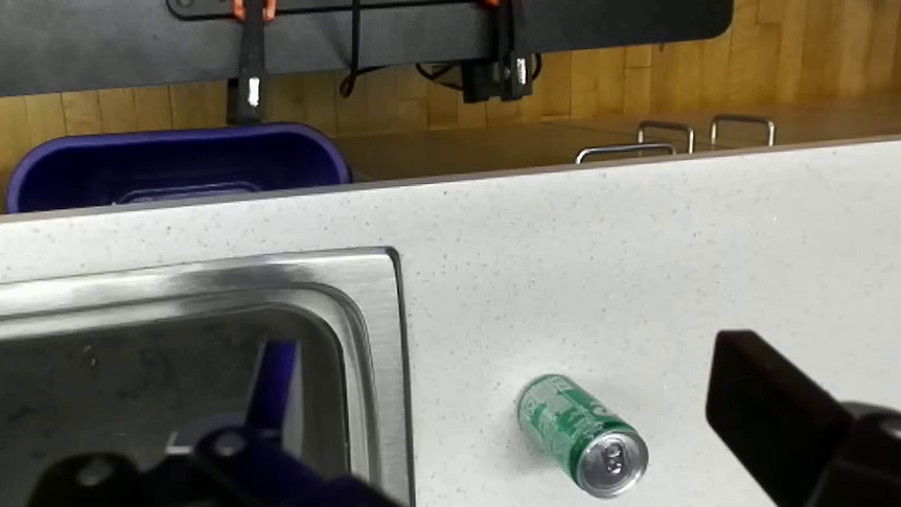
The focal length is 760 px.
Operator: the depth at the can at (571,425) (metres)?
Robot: Around 0.549 metres
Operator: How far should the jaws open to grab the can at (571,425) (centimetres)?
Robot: Around 5.2 centimetres
